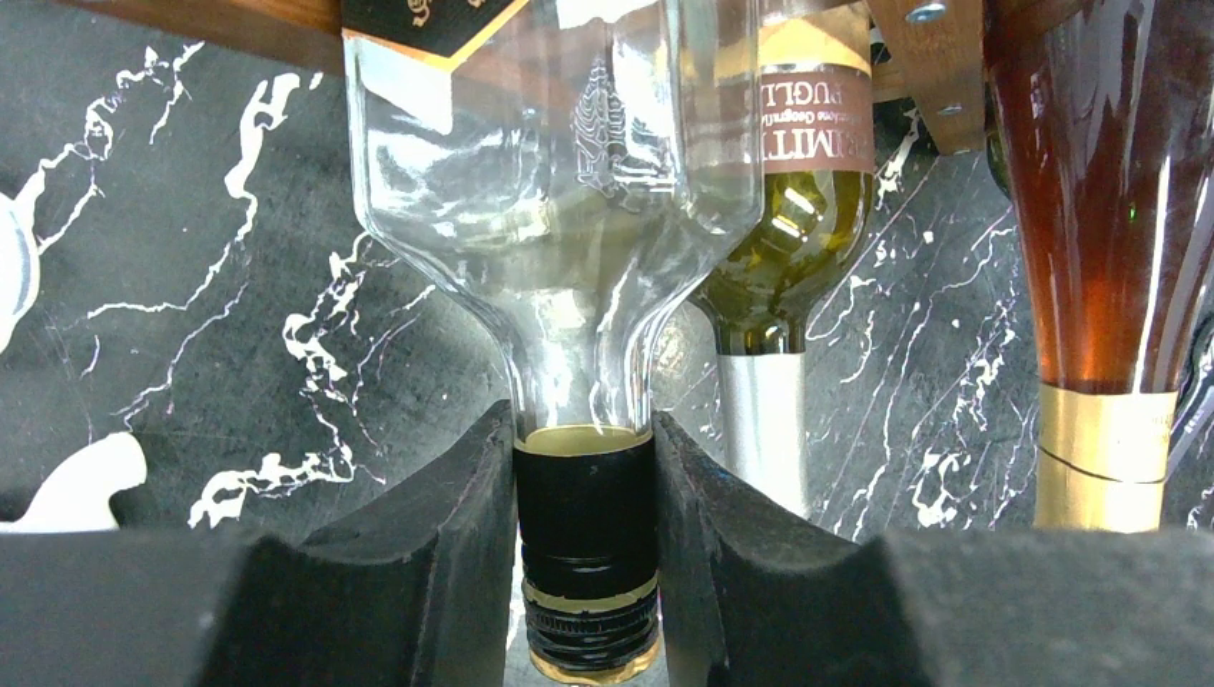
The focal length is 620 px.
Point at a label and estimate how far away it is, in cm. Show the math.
Pixel: (815, 100)
Edges: (816, 66), (818, 169)
Apparent span = √((818 − 816)² + (169 − 66)²) = 103 px
Real span ≈ 2.7 cm
Depth = focal length × real span ÷ apparent span = 620 × 2.7 ÷ 103 = 16.3 cm
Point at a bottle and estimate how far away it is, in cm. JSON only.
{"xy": [1101, 63], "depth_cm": 14.7}
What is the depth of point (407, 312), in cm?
25.6
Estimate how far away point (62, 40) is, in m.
0.219
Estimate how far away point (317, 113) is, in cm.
24.1
